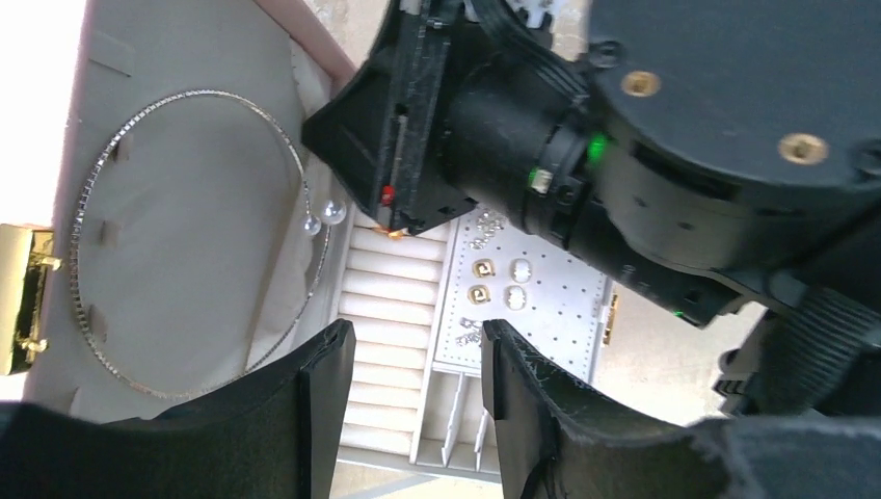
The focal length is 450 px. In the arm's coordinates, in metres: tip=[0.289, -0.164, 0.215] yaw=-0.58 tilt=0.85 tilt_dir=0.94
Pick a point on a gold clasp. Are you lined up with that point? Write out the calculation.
Gold clasp: at (28, 262)
Going straight down, the gripper lands at: (419, 297)
Gap right in the image: about -0.085 m
Gap up in the image: about 0.022 m
Image right, in the arm's axes = (cos(yaw), sin(yaw)) = (cos(-0.58), sin(-0.58)) = (0.836, -0.548)
Image up, in the arm's axes = (-sin(yaw), cos(yaw)) = (0.548, 0.836)
Move = gap right * image right + gap up * image up = -0.085 * (0.836, -0.548) + 0.022 * (0.548, 0.836) = (-0.059, 0.065) m
New position = tip + move = (0.289, -0.164) + (-0.059, 0.065) = (0.230, -0.099) m
Length of the move = sqrt((-0.059)^2 + 0.065^2) = 0.088 m
Lined up (within 0.02 m)? 0.088 >= 0.02, so no
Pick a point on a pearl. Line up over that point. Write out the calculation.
Pearl: at (335, 208)
Going straight down, the gripper lands at: (419, 297)
Gap right in the image: about -0.050 m
Gap up in the image: about 0.053 m
Image right, in the arm's axes = (cos(yaw), sin(yaw)) = (cos(-0.58), sin(-0.58)) = (0.836, -0.548)
Image up, in the arm's axes = (-sin(yaw), cos(yaw)) = (0.548, 0.836)
Move = gap right * image right + gap up * image up = -0.050 * (0.836, -0.548) + 0.053 * (0.548, 0.836) = (-0.013, 0.072) m
New position = tip + move = (0.289, -0.164) + (-0.013, 0.072) = (0.276, -0.092) m
Length of the move = sqrt((-0.013)^2 + 0.072^2) = 0.073 m
Lined up to begin with (within 0.02 m)? 0.073 >= 0.02, so no
